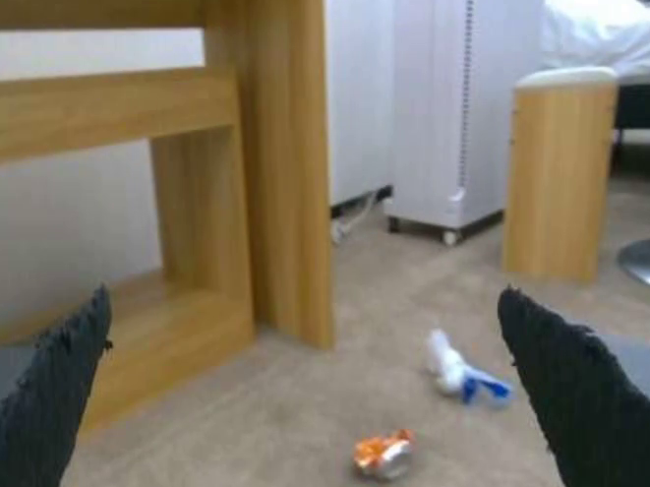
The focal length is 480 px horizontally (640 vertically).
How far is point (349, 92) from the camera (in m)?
2.029
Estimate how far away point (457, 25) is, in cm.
147.3
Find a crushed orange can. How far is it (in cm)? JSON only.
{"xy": [384, 456], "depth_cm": 70.4}
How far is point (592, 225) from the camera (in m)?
1.250
